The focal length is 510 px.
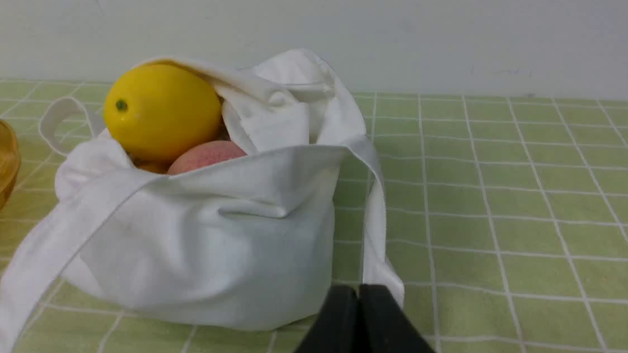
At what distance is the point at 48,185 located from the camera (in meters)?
0.419

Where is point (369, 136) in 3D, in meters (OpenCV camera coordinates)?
(0.055, -0.039, 0.501)

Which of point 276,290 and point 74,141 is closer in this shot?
point 276,290

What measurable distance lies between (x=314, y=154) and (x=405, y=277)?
130 mm

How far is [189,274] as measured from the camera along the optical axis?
243 millimetres

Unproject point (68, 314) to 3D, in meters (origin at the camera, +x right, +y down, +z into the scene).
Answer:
(-0.152, 0.086, 0.319)

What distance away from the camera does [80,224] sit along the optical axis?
0.742ft

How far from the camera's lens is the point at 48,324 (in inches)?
12.29

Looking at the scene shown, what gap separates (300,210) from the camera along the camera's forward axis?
0.888 ft

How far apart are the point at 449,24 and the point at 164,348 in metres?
0.419

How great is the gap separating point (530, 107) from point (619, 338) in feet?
1.027

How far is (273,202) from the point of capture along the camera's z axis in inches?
10.00

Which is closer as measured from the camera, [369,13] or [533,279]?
[533,279]

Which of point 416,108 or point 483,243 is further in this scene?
point 416,108

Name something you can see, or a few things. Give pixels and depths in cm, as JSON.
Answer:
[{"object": "lemon", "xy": [162, 112], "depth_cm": 32.6}, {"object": "bag", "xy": [213, 243], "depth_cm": 24.7}]

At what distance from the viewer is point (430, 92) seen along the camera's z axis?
0.582m

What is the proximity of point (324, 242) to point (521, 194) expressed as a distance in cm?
22.2

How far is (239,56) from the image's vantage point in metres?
0.573
